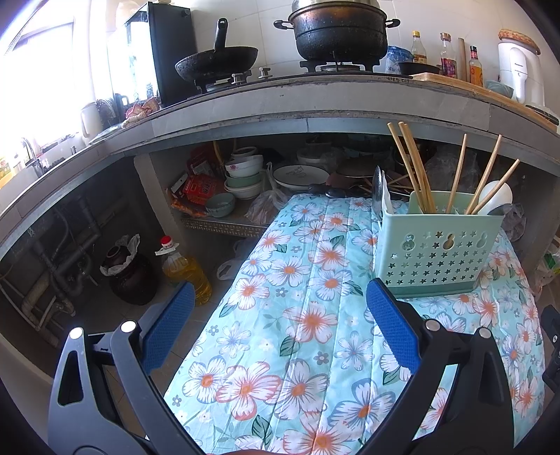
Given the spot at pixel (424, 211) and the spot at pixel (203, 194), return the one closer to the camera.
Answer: the spot at pixel (424, 211)
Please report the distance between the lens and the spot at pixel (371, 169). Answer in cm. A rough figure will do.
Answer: about 63 centimeters
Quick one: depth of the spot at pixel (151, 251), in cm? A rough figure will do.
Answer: about 118 centimeters
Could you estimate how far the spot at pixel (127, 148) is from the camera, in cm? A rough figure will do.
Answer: about 56 centimeters
